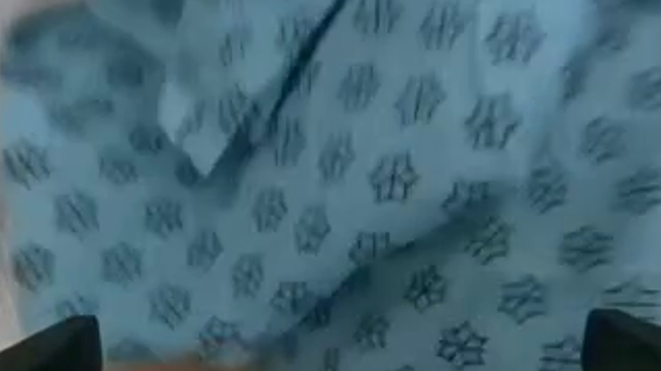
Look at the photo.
### Where along the depth axis is the point at [226, 297], counting from the camera? Reply in plain English.
Approximately 148 mm.

### Say the depth of the point at [239, 334]. Reply in plain English.
It's roughly 148 mm from the lens.

### Tell me if the point at [543, 166] is farther away than the point at [119, 255]. Return a boolean.
false

